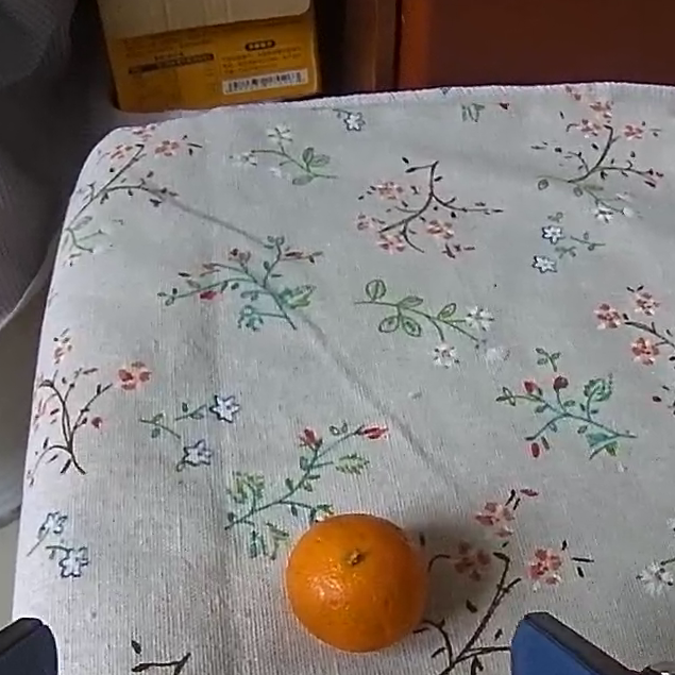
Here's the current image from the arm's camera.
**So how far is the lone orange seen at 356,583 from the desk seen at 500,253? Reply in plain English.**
distance from the lone orange seen at 356,583 to the desk seen at 500,253 is roughly 0.154 m

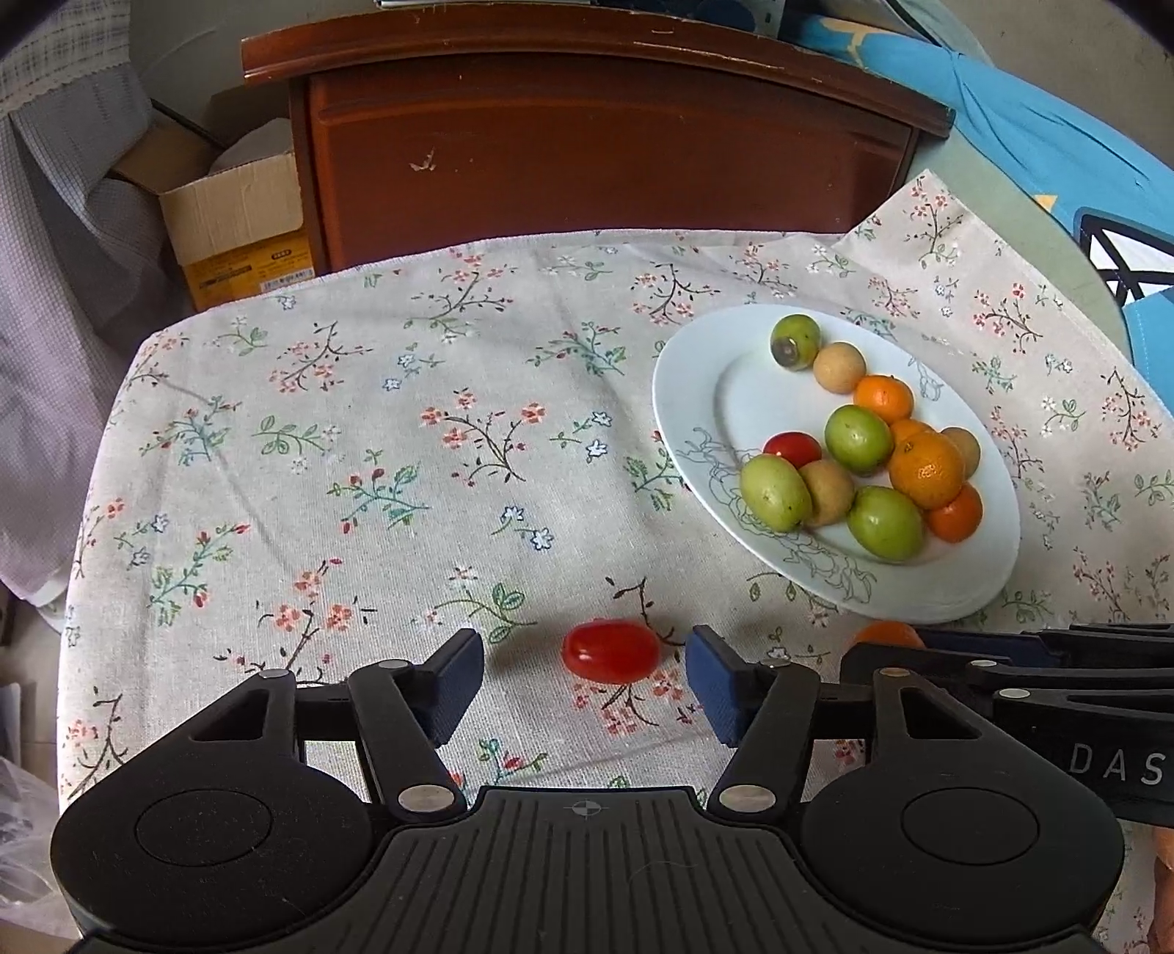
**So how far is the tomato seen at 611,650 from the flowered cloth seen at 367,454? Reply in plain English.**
distance from the tomato seen at 611,650 to the flowered cloth seen at 367,454 is roughly 0.133 m

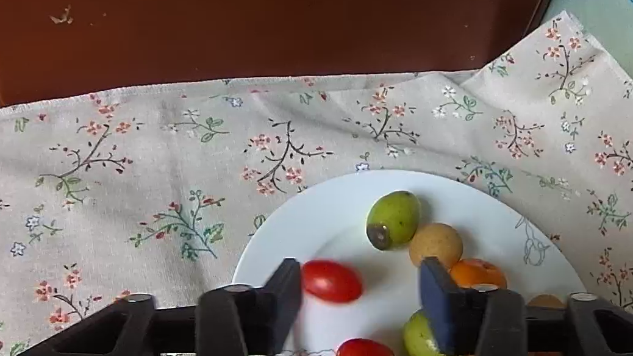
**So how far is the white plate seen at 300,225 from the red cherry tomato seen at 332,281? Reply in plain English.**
distance from the white plate seen at 300,225 to the red cherry tomato seen at 332,281 is roughly 0.040 m

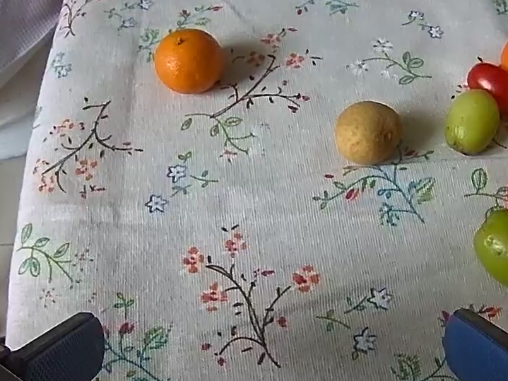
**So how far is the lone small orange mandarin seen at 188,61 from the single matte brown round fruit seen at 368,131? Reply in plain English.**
distance from the lone small orange mandarin seen at 188,61 to the single matte brown round fruit seen at 368,131 is roughly 0.091 m

